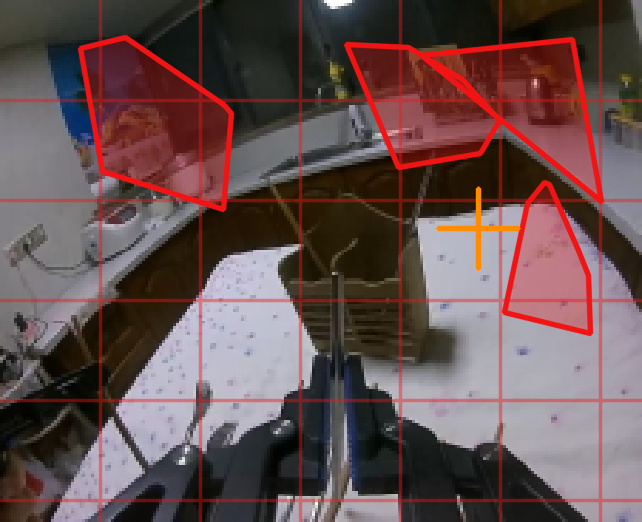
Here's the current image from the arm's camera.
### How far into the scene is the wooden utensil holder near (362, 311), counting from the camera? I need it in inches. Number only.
13.1

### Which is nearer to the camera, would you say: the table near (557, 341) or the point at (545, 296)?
table near (557, 341)

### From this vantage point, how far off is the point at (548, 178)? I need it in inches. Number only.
26.4

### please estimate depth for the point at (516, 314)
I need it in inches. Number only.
13.3

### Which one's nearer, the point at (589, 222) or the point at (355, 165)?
point at (589, 222)

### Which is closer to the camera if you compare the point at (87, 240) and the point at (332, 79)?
point at (87, 240)

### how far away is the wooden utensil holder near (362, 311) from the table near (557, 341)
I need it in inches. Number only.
9.1

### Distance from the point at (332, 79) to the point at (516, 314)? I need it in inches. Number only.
72.0

